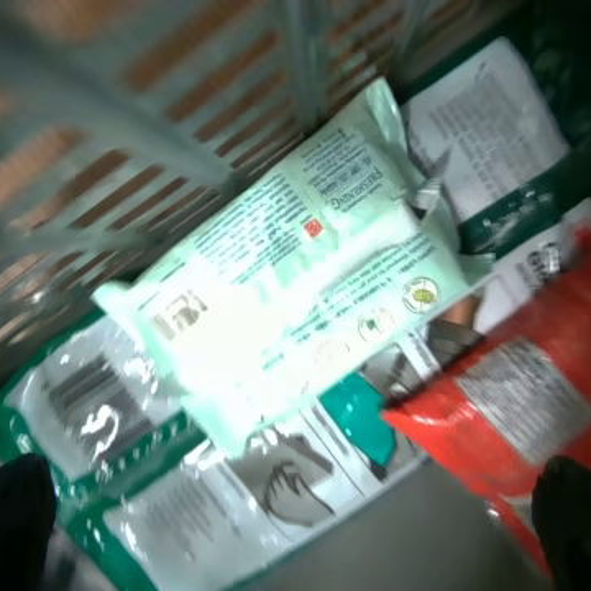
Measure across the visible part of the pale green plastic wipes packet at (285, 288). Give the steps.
Physical size ~ 11.9 cm
Opposite edges: (171, 375), (421, 187)
Size in pixels = sqrt((421 - 171)**2 + (375 - 187)**2) = 313 px
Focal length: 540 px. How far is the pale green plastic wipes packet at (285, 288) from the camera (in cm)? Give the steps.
Depth = focal length * physical size / size in pixels = 540 * 11.9 / 313 = 20.5 cm
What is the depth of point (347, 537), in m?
0.238
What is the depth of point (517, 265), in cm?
20.6
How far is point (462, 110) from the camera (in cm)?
19.6
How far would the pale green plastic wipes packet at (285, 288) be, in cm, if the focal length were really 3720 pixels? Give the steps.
Depth = focal length * physical size / size in pixels = 3720 * 11.9 / 313 = 141.4 cm
